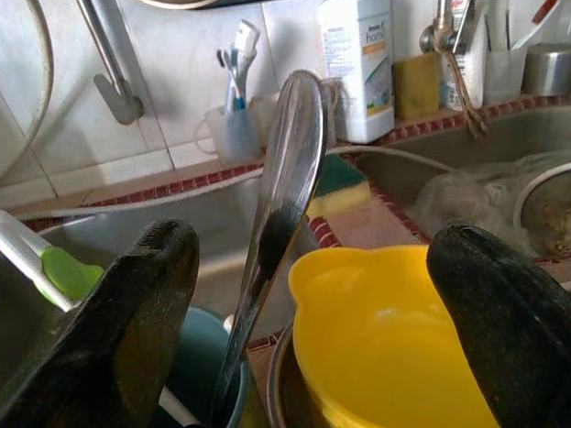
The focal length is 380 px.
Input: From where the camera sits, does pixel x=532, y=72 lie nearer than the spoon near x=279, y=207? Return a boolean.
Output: False
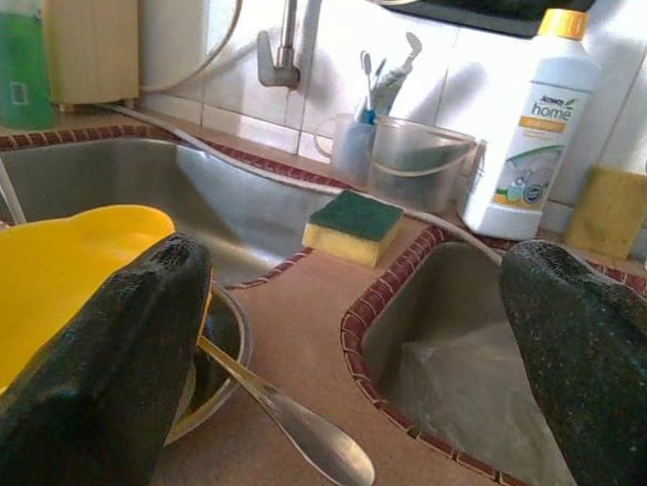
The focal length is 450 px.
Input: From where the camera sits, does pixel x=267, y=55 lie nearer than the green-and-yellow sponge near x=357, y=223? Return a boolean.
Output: False
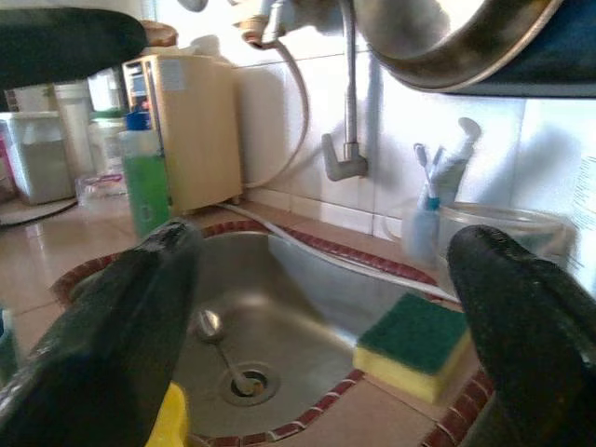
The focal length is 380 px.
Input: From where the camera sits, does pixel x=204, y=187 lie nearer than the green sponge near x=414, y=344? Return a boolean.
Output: False
